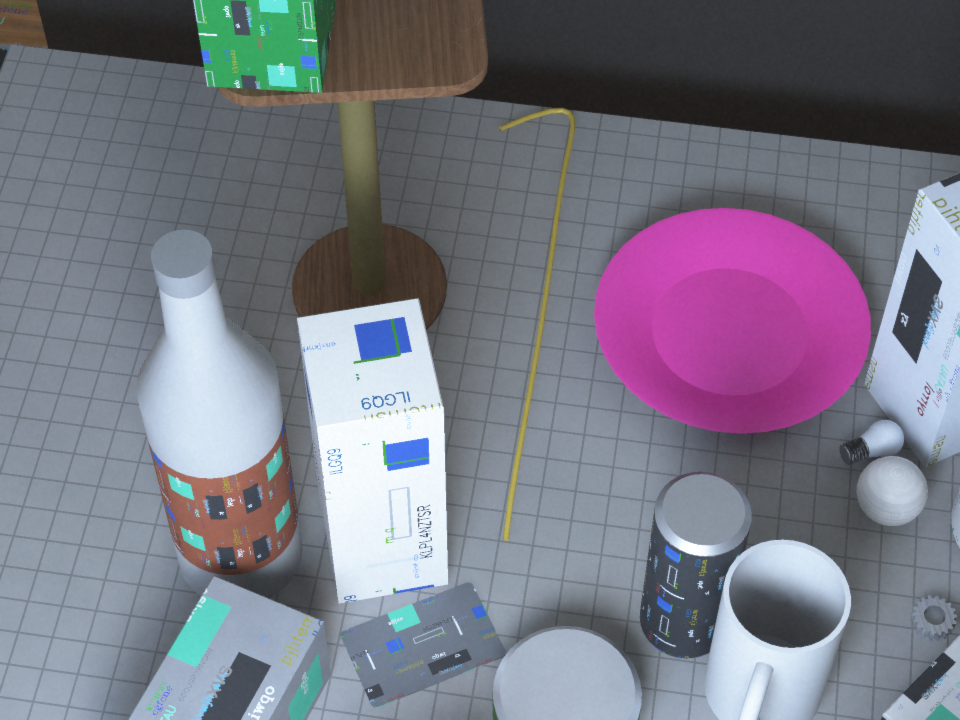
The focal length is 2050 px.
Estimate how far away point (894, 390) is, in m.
1.288
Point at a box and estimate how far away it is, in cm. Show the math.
Position in the image: (377, 447)
Edges: (315, 458), (443, 442)
Size in the image = sqrt((443 - 315)^2 + (458 - 442)^2) = 129 px
True size: about 7.0 cm
Distance = focal length * true size / size in the image = 2050 * 7.0 / 129 = 111.2 cm
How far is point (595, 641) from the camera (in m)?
1.184
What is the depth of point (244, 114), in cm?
145.5
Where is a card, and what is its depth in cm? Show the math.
Position in the image: (422, 644)
Edges: (356, 670), (488, 617)
Size in the image = sqrt((488 - 356)^2 + (670 - 617)^2) = 142 px
True size: about 8.5 cm
Distance = focal length * true size / size in the image = 2050 * 8.5 / 142 = 122.7 cm
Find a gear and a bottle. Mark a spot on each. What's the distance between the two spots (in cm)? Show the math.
Gear: pixel (937, 608), depth: about 123.0 cm
Bottle: pixel (217, 431), depth: about 107.9 cm
Gap across the image: about 42.7 cm
Depth gap = 123.0 - 107.9 = 15.1 cm
Distance = sqrt(gap across the image^2 + depth gap^2) = sqrt(42.7^2 + 15.1^2) = 45.3 cm
